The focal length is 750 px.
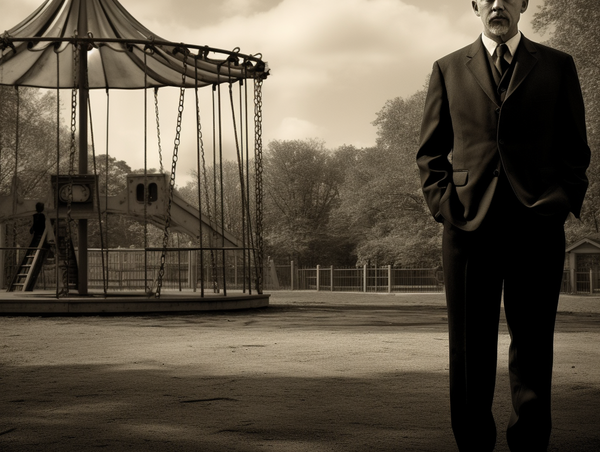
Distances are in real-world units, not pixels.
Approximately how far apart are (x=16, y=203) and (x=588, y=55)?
18.2m

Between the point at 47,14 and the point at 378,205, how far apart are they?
30.8 m

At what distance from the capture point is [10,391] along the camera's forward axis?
556cm

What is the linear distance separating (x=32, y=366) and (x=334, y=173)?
52435mm

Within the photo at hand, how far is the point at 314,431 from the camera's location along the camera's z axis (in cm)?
415

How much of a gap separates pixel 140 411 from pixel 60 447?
3.18 ft

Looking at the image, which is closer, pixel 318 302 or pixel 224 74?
pixel 224 74

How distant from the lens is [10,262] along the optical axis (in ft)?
93.3

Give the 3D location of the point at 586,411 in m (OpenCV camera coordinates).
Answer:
(1.80, 1.17, 4.80)

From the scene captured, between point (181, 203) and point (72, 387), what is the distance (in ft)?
52.3

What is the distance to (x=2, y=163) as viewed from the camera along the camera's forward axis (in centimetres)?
3885

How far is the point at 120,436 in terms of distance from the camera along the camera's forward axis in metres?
4.05

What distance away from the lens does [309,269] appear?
38129mm

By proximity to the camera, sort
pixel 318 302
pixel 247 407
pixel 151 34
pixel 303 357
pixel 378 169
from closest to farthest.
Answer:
pixel 247 407 → pixel 303 357 → pixel 151 34 → pixel 318 302 → pixel 378 169

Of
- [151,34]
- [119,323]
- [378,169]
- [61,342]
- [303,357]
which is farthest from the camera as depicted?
[378,169]

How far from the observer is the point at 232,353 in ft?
26.2

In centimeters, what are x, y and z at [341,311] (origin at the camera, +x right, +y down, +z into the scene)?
(89, 183, 1618)

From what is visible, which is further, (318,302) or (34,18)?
(318,302)

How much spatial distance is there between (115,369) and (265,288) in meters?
31.1

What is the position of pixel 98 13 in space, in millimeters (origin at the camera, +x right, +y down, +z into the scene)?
(-4329, -4569, 16023)

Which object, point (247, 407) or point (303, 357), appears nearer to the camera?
point (247, 407)

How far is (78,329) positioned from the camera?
11138 mm

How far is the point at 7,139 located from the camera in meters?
38.3
